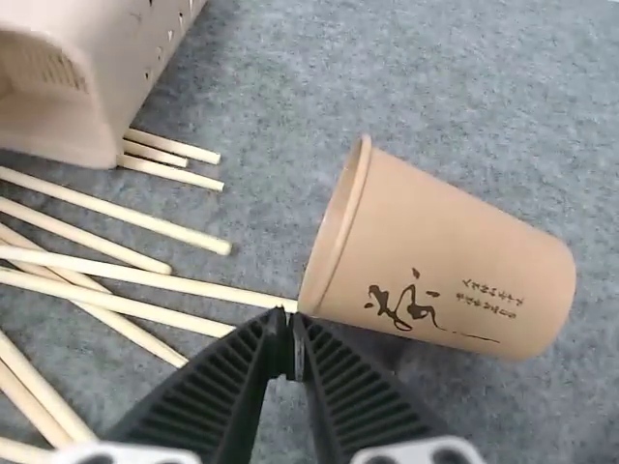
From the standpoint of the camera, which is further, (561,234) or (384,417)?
(561,234)

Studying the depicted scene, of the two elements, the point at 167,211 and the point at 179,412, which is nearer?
the point at 179,412

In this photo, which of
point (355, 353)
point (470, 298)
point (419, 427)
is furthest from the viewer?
point (470, 298)

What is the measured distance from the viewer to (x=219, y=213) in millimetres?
174

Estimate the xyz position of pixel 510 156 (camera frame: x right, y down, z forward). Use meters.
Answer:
(0.091, -0.032, 0.197)

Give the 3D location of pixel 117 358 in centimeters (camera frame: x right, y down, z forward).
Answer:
(-6.8, 4.7, 15.9)

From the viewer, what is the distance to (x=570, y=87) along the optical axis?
0.218m

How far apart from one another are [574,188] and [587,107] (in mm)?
49

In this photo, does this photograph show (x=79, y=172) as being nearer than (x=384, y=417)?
No

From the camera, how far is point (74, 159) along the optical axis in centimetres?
17.3

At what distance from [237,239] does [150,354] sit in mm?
52

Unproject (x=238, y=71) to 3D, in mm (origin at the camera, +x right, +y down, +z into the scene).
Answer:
(-31, -72, 204)

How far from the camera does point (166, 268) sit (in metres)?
0.162

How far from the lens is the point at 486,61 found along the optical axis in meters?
0.220

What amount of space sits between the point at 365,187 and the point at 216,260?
7.2 cm

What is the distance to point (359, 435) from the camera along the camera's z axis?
80 millimetres

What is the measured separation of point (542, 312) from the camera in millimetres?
130

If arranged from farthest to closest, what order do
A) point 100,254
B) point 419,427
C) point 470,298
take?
1. point 100,254
2. point 470,298
3. point 419,427

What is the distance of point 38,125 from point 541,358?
211mm

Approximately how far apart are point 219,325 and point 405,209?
0.079 m

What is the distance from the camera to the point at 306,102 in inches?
7.86

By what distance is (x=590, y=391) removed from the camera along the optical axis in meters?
0.162

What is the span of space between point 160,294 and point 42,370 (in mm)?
46
